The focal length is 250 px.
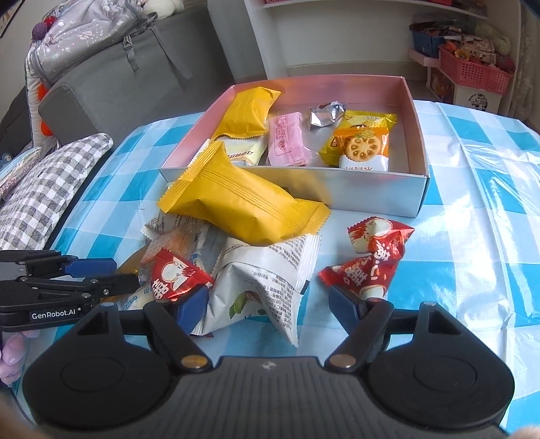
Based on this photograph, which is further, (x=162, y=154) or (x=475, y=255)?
(x=162, y=154)

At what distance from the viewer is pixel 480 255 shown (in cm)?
14.6

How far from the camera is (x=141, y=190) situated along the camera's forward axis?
0.304 metres

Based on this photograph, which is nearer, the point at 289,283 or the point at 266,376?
the point at 266,376

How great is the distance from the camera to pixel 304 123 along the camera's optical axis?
0.295 m

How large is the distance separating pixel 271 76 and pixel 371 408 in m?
0.902

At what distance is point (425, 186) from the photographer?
15.3 cm

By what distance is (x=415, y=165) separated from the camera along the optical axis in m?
0.183

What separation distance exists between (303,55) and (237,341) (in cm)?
124.7

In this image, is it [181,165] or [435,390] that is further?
[181,165]

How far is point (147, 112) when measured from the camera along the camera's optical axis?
1.830ft

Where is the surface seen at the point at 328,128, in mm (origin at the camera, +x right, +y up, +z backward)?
(73, 121, -277)

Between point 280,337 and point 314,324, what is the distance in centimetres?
2.5

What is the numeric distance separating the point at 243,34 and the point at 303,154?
1.054 meters

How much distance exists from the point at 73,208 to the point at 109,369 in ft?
1.396

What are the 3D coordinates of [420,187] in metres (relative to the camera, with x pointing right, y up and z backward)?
(0.111, 0.030, -0.156)

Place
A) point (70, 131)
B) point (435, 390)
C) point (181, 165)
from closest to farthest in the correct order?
point (435, 390), point (181, 165), point (70, 131)

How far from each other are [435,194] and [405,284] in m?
0.097

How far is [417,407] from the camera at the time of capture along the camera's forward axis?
35 mm

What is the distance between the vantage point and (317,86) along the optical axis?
30.1 centimetres

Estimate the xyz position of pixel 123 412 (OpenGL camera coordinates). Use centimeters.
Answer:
(-2.9, -3.7, -3.4)

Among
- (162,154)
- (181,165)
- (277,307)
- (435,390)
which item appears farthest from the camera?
(162,154)

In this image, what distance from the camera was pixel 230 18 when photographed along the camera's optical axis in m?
0.813
